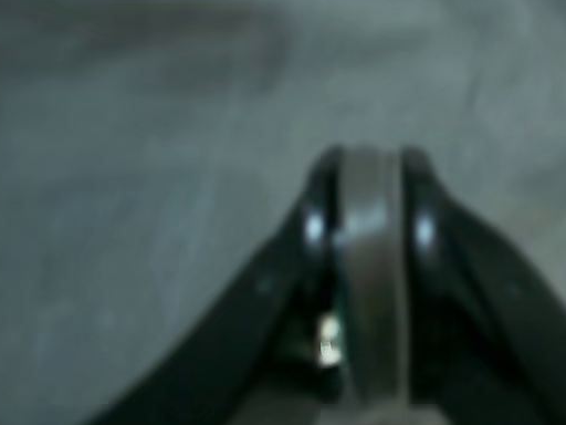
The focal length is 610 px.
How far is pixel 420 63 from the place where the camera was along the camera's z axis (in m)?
0.147

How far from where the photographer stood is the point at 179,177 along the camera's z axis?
5.49 inches

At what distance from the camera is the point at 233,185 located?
141mm

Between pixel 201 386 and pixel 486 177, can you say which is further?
pixel 486 177

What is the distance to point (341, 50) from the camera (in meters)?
0.144

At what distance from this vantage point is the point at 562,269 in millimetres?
153

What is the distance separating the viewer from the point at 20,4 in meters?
0.131

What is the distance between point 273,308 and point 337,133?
0.243 ft

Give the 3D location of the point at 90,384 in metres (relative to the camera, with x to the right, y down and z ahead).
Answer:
(-0.041, 0.038, 0.141)

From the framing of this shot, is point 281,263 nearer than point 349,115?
Yes

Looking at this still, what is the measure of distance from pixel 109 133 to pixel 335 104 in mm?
50

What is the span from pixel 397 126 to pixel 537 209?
0.043 meters

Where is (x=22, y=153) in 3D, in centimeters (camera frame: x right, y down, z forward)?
(-5.2, -1.2, 13.6)

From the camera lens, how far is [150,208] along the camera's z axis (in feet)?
0.457

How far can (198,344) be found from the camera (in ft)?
0.247

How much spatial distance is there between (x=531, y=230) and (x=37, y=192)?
0.379 feet

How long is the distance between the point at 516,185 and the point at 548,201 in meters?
0.011

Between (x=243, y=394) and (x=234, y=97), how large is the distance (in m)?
0.087

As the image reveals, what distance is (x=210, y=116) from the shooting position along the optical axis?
0.140 m

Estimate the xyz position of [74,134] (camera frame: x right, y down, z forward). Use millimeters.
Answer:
(-42, -16, 137)
